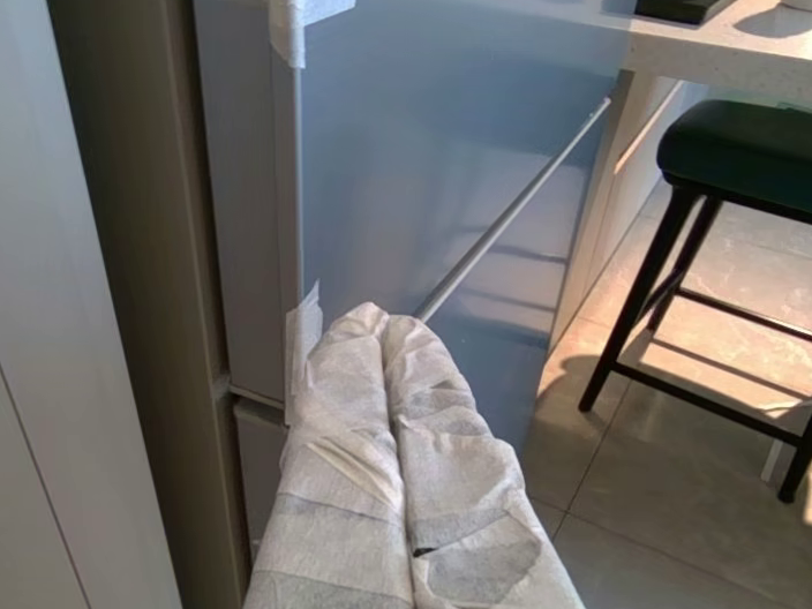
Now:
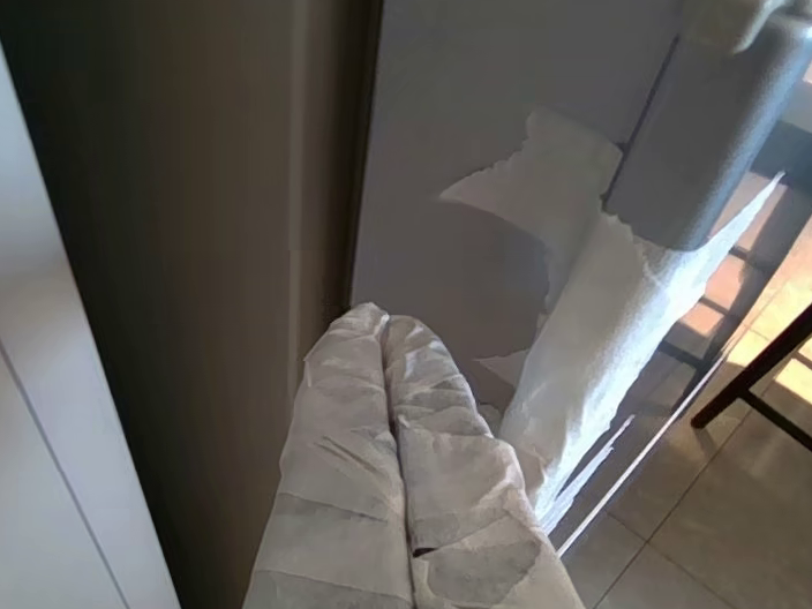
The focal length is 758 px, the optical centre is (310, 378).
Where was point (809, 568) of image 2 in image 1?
[712, 504]
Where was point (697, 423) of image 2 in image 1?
[583, 407]
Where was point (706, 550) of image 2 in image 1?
[620, 508]
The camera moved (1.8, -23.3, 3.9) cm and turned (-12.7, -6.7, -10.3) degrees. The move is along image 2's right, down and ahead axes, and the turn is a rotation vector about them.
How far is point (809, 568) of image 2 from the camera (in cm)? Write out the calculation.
In image 1: (712, 504)
Lens distortion: too large to triangulate
Depth ~ 120.1 cm
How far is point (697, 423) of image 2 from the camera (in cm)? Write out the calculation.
In image 1: (583, 407)
Lens distortion: small
With the camera's turn undone = (583, 407) rotated by (12.7, 6.7, 10.3) degrees = (696, 295)
Parallax in y = 295 - 423 = -128 px
Pixels from centre = 295 - 378 = -83 px
Depth = (focal length * move down - pixels from centre * move ahead) / parallax = (758 * (-23.3) - (-83) * 3.9) / (-128) = (-17661.4 - (-323.7)) / (-128) = -17337.7 / (-128) = 135.5 cm
